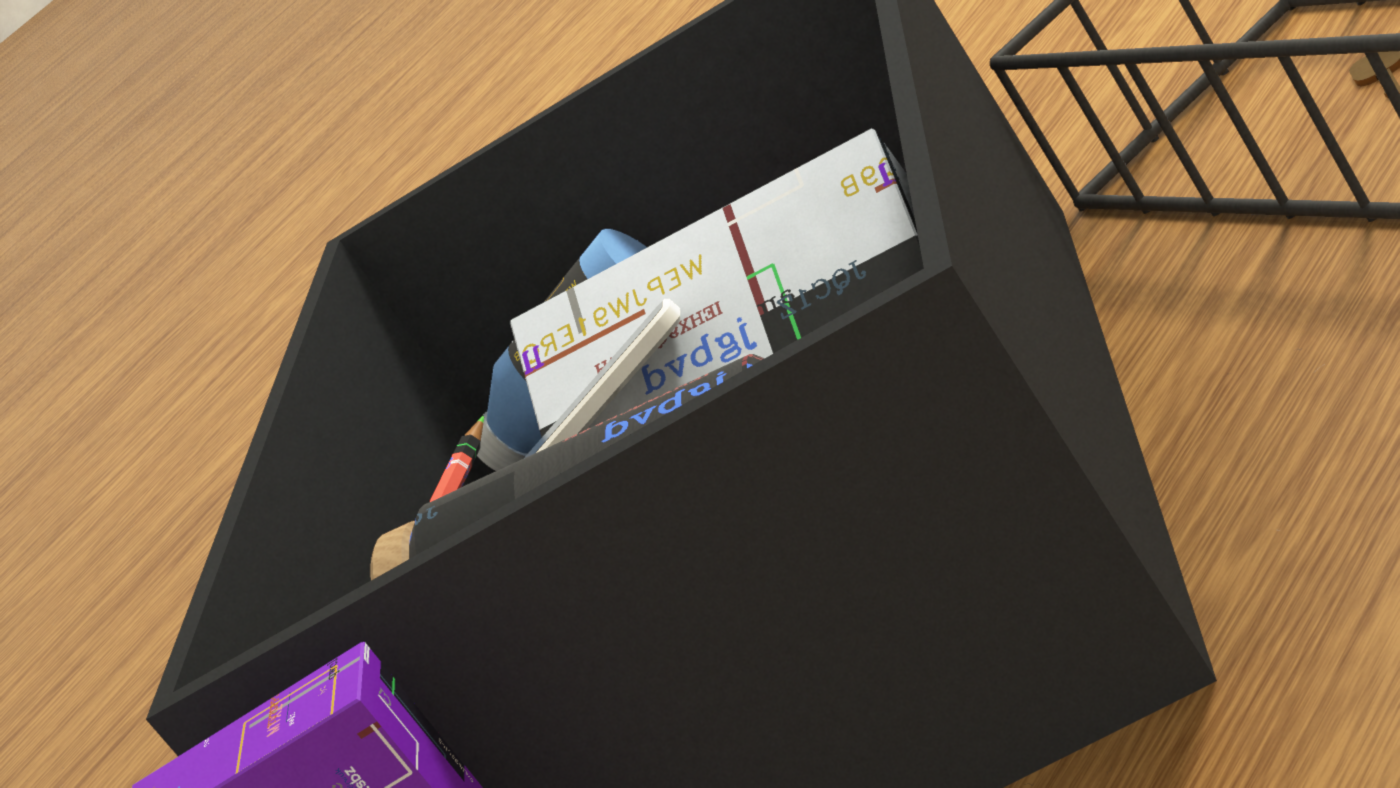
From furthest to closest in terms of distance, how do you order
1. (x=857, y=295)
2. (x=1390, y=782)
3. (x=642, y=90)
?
(x=642, y=90)
(x=857, y=295)
(x=1390, y=782)

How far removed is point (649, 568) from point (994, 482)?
111 mm

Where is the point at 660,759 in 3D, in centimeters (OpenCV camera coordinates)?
(-1.3, 11.9, 79.8)

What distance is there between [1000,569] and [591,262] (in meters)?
0.37

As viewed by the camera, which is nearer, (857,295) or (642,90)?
(857,295)

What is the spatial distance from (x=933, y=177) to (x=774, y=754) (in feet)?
0.64

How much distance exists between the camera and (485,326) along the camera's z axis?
1161 mm

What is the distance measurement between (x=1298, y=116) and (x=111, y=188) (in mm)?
1702

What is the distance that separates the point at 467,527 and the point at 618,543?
0.159 feet

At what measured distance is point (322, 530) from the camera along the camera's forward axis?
0.96 metres

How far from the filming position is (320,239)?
74.02 inches

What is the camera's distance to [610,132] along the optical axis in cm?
111.7

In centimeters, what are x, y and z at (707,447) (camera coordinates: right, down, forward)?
(0.2, 1.6, 74.7)

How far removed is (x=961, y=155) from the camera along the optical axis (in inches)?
34.84

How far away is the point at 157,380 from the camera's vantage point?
1818 mm

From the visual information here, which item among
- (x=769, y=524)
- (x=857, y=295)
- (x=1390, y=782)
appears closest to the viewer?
(x=1390, y=782)

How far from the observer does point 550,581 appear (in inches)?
30.26

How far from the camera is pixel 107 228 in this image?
7.814 feet

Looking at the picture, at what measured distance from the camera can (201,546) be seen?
4.775ft

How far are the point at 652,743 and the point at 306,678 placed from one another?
0.12 m

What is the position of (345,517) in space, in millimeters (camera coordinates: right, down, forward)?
(-143, 50, 990)

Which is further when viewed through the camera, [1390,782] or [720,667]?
[720,667]

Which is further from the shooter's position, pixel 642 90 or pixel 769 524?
pixel 642 90
